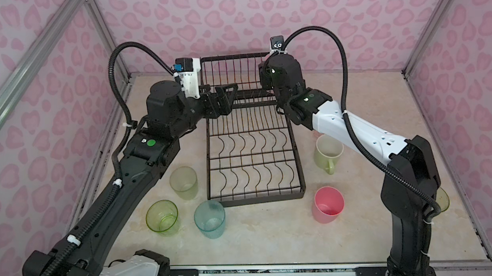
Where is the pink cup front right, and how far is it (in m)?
(328, 203), 0.859 m
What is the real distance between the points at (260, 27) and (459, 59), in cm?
68.2
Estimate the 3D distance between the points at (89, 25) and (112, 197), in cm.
77.1
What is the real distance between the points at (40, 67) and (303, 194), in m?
0.776
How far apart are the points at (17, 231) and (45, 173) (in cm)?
15.1
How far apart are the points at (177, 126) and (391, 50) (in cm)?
95.7
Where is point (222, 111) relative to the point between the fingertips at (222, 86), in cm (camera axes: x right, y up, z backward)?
0.6, -5.9, 7.5
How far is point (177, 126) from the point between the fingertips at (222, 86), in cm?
18.6
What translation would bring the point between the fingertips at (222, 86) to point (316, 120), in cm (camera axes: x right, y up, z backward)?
20.8, -7.6, 12.9
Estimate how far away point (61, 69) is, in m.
0.880
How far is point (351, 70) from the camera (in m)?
1.266
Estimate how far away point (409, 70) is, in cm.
123.8
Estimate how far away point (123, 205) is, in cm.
46.4
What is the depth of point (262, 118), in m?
1.057
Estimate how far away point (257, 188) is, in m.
0.893
